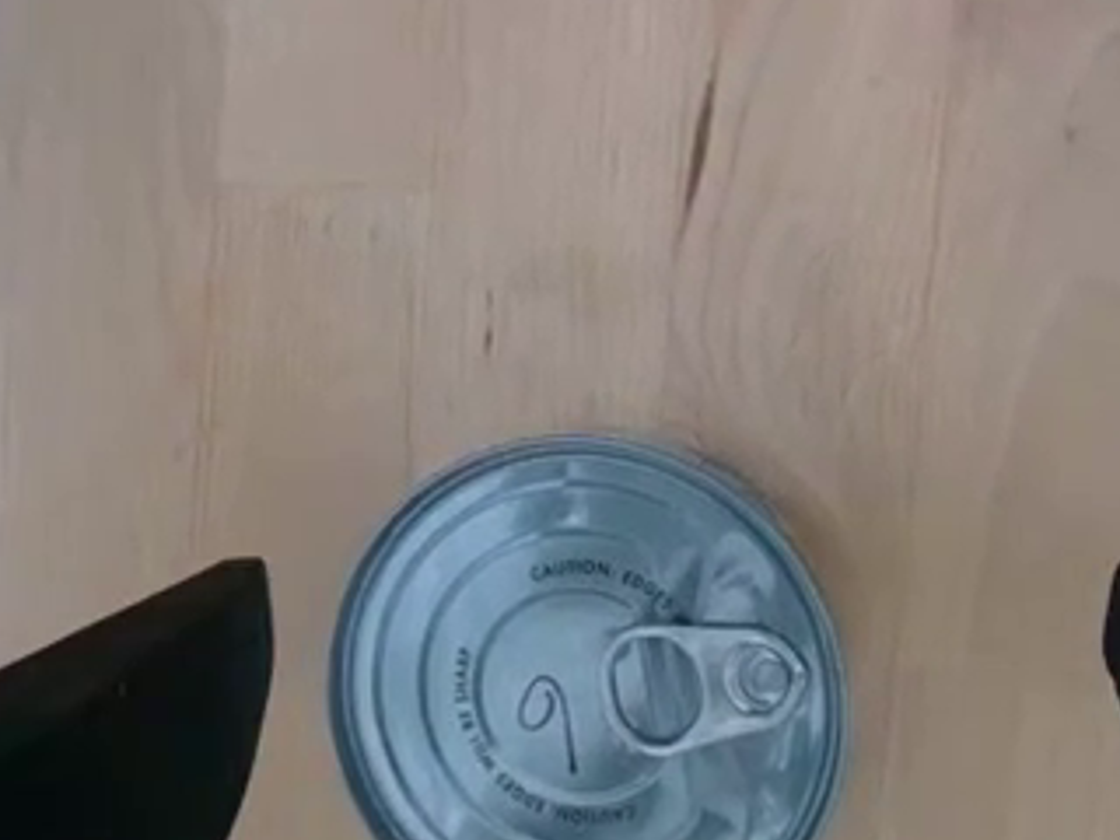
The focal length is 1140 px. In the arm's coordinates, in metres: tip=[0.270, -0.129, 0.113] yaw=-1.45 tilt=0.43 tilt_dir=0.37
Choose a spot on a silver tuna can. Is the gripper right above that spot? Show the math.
Silver tuna can: pixel (586, 652)
Going straight down, the gripper lands at: (685, 563)
Gap right in the picture ~ -0.016 m
Gap up in the picture ~ -0.014 m
Picture right, in the arm's axes = (cos(yaw), sin(yaw)) = (cos(-1.45), sin(-1.45)) = (0.121, -0.993)
Picture up, in the arm's axes = (-sin(yaw), cos(yaw)) = (0.993, 0.121)
Move = gap right * picture right + gap up * picture up = -0.016 * (0.121, -0.993) + (-0.014) * (0.993, 0.121) = (-0.016, 0.014) m
Goal = tip + move = (0.270, -0.129) + (-0.016, 0.014) = (0.254, -0.115) m
Length of the move = sqrt((-0.016)**2 + 0.014**2) = 0.021 m
Lined up (within 0.02 m)? 0.021 >= 0.02, so no
